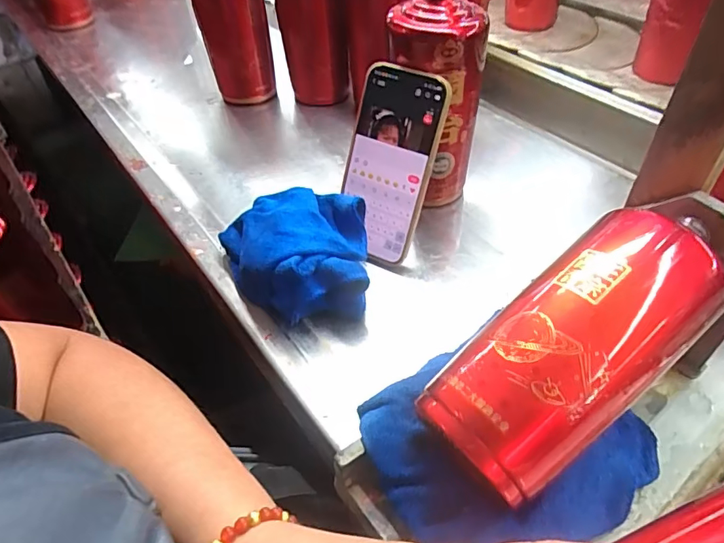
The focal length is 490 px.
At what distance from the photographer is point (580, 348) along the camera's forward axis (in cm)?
22.8

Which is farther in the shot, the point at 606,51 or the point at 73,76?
the point at 73,76

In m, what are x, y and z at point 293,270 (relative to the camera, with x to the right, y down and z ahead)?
(-0.050, 0.000, 0.365)

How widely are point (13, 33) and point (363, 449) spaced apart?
1.840 m

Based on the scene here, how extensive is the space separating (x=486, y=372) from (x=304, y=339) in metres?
0.184

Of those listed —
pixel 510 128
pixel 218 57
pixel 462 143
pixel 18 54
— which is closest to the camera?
pixel 462 143

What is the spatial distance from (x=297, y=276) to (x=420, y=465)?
0.163m

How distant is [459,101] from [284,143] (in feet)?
0.849

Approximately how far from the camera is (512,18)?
74.0 centimetres

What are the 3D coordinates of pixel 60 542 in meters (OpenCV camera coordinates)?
(-0.103, 0.093, 0.170)

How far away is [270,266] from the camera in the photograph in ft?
1.234

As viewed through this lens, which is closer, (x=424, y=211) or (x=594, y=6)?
(x=424, y=211)

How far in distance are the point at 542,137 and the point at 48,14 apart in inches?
31.15

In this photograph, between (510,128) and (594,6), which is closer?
(510,128)

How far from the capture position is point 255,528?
0.202 metres

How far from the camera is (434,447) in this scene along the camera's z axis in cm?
28.3

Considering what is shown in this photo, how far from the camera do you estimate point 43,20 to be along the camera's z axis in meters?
0.841

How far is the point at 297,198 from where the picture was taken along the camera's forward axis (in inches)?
16.95

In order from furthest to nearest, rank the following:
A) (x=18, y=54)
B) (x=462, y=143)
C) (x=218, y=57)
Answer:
(x=18, y=54)
(x=218, y=57)
(x=462, y=143)

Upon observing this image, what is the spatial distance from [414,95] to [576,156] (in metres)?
0.260

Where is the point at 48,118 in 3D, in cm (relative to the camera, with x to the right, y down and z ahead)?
(-95.8, -46.8, 158.8)

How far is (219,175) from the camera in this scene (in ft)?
1.842

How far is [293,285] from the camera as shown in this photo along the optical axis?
37.2 centimetres
